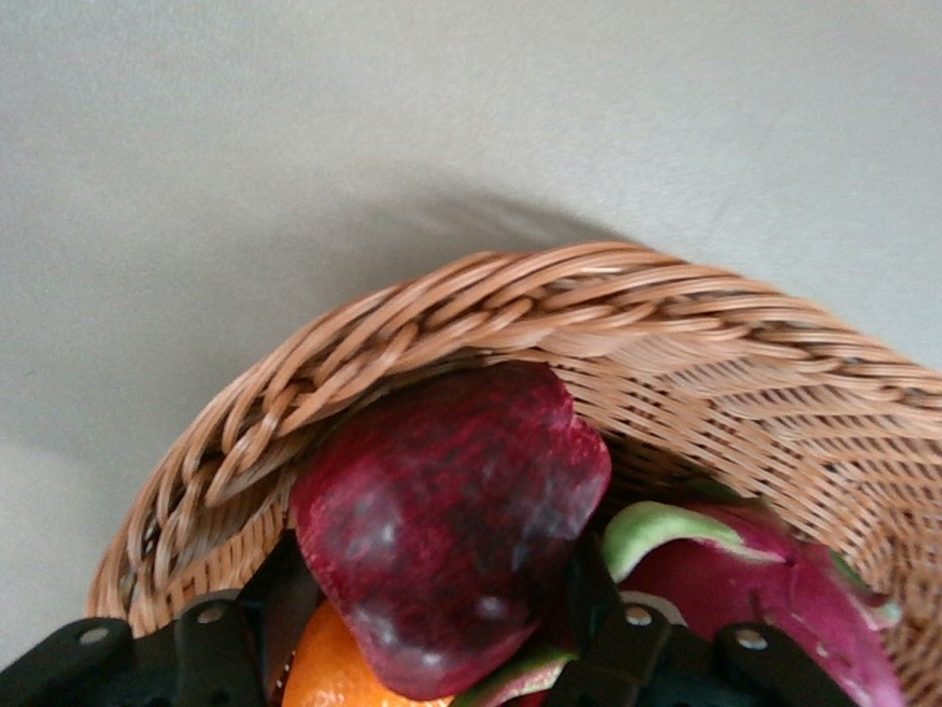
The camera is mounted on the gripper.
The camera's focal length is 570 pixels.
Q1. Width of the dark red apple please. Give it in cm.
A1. 7.7 centimetres

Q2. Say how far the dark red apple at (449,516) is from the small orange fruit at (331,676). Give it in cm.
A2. 7.3 centimetres

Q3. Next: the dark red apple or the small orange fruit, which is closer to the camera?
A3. The dark red apple

